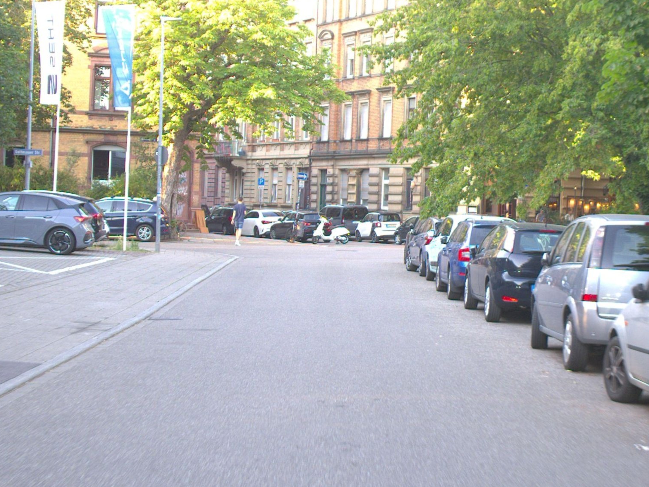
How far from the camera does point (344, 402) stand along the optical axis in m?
11.7

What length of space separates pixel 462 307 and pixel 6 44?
29.9 meters

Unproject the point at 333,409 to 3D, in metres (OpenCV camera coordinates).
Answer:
(0.07, 1.26, 11.26)

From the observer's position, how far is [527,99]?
32325mm

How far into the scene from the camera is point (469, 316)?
73.9ft

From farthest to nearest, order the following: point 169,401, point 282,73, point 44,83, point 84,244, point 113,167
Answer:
point 113,167
point 282,73
point 44,83
point 84,244
point 169,401

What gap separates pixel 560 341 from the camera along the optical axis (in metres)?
17.3

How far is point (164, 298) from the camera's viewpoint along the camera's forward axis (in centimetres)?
2423

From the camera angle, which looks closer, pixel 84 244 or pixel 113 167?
pixel 84 244

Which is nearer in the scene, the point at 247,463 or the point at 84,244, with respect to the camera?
the point at 247,463

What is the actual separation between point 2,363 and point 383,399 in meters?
3.99

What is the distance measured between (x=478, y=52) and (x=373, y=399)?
21.0 m

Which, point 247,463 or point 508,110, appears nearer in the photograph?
point 247,463

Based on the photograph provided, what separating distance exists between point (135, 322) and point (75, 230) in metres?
18.8

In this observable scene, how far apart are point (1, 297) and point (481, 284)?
25.7ft

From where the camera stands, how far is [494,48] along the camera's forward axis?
109 ft

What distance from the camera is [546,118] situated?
3140cm

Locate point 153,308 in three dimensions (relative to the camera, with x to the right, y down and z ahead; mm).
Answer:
(-2583, 977, 22340)

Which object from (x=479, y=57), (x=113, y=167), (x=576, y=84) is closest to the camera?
(x=576, y=84)

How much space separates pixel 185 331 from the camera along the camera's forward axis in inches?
729

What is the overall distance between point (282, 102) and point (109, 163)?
12450 millimetres

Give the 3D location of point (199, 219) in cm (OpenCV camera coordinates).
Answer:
(-511, -97, 6036)

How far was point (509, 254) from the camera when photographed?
21.5 meters
